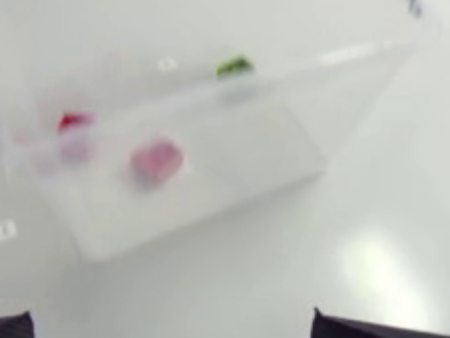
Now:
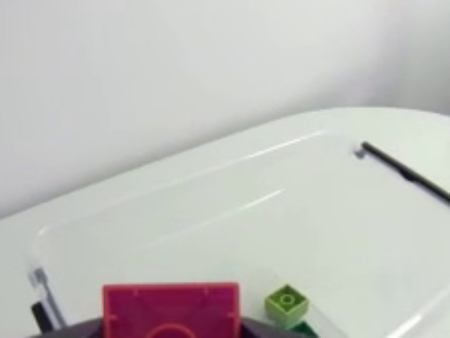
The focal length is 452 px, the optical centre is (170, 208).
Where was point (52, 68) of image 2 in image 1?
out of view
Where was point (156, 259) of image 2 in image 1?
[95, 7]
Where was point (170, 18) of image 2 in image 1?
out of view
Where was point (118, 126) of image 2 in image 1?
out of view
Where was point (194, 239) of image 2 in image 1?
out of view
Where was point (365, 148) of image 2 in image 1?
out of view
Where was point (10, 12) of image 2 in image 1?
out of view
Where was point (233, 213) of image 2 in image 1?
out of view
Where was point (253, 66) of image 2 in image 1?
out of view
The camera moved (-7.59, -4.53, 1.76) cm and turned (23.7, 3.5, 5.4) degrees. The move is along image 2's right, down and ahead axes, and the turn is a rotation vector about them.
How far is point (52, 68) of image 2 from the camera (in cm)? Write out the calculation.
Same point in image 1: out of view, so can't triangulate
Depth by eye ~ 52.4 cm
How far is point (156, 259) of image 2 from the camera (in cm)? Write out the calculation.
Same point in image 1: (95, 7)
Lens distortion: too large to triangulate
Depth by eye ~ 33.4 cm
